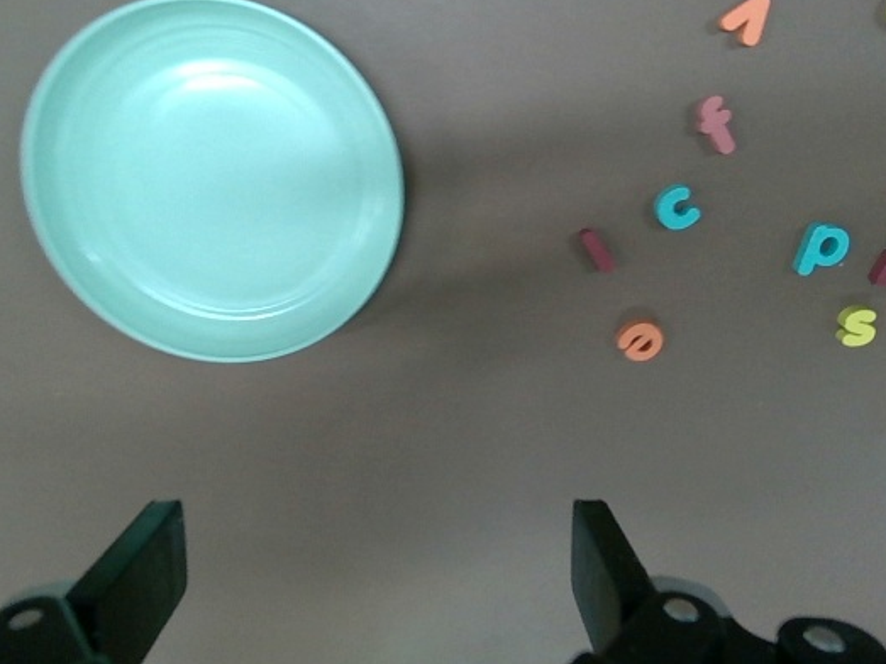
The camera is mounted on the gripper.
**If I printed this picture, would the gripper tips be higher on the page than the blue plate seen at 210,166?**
no

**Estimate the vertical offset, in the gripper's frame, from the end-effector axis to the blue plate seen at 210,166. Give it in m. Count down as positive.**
-0.099

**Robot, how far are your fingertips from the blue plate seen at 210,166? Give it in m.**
0.251

